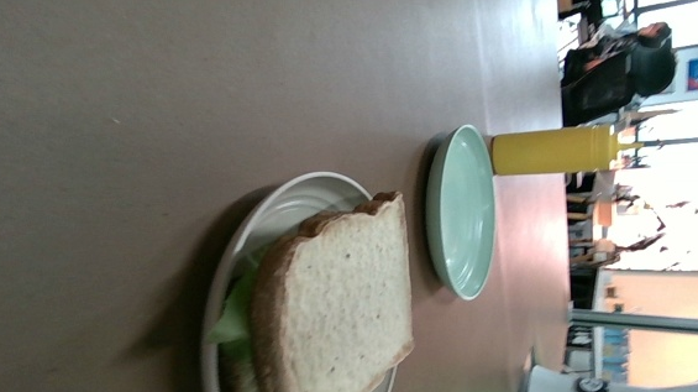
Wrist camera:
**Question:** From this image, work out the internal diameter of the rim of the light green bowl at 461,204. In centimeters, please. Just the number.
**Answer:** 19.7

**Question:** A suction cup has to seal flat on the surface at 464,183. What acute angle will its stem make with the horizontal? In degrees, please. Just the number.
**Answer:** 82

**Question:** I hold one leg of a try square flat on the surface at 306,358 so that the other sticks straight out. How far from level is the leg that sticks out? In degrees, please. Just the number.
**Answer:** 88

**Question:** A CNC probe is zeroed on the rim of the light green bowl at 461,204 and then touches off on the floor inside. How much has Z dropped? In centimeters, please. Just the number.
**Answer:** 2.2

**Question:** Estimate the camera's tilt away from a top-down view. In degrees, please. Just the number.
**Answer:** 58

